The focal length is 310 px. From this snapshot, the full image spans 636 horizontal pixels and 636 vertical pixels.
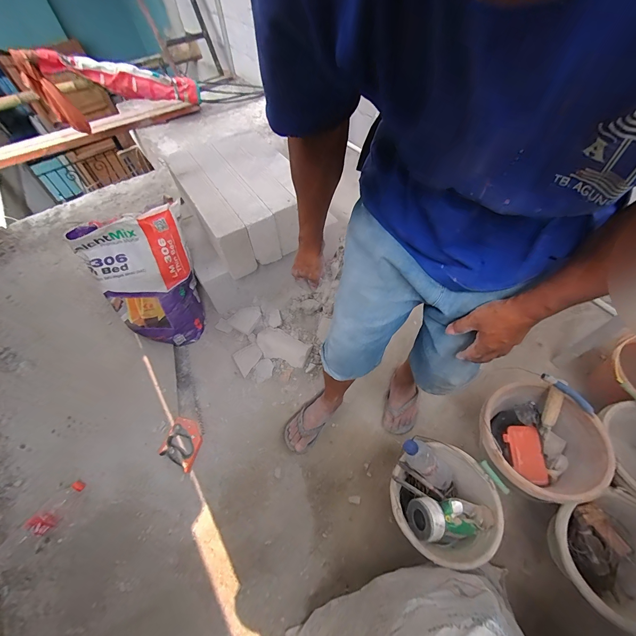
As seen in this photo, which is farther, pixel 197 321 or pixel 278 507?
pixel 197 321

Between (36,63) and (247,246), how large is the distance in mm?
1867

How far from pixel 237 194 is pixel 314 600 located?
1209mm

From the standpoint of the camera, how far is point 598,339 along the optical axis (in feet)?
3.30

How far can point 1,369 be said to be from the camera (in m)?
1.16

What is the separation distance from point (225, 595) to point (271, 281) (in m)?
1.03

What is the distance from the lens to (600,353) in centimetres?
107.1

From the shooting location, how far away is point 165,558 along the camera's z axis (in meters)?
0.82

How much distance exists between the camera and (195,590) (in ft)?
2.55

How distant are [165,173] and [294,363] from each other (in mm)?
1650

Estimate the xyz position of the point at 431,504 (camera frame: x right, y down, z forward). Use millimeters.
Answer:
(267, 439, 719)

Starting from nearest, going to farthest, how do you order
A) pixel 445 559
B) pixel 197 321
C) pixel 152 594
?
pixel 445 559 < pixel 152 594 < pixel 197 321

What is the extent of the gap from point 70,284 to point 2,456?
2.645 ft

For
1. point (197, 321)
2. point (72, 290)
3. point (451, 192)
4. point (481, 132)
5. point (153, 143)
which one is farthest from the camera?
point (153, 143)

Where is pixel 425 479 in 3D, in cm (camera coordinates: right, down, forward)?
(27.3, 40.9, 77.7)

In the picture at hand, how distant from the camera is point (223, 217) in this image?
98.9 centimetres

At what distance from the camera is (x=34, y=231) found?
165.8cm

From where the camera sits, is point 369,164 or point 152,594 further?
point 152,594

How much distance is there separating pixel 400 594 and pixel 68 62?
2772mm

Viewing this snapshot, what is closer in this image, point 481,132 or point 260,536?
point 481,132

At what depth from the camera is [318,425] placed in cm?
91.6

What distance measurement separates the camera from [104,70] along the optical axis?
1849 millimetres

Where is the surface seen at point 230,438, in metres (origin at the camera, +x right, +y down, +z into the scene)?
(-0.280, 0.386, 0.984)
